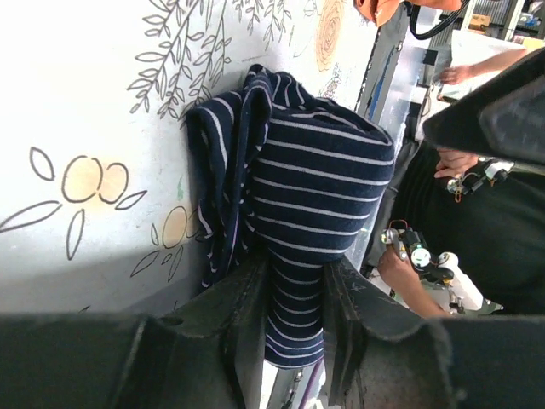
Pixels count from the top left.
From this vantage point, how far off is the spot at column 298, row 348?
13.7 cm
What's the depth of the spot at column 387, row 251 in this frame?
97.5 cm
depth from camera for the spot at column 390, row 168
11.0 cm
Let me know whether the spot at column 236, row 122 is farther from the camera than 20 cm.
nope
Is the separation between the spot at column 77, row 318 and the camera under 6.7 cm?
yep
